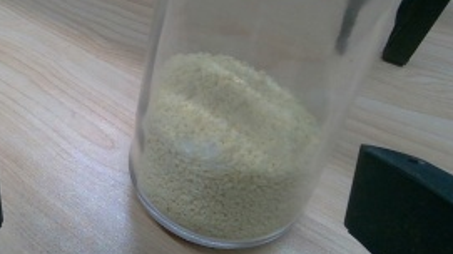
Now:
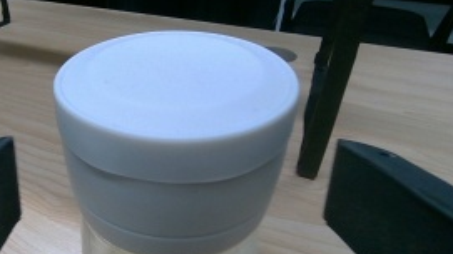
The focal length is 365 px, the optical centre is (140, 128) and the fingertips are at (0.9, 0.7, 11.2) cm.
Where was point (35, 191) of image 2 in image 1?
[84, 32]
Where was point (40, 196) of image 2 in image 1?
[89, 37]
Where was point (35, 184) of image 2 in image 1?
[84, 26]
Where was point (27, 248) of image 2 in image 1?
[71, 78]
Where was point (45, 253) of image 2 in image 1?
[90, 85]
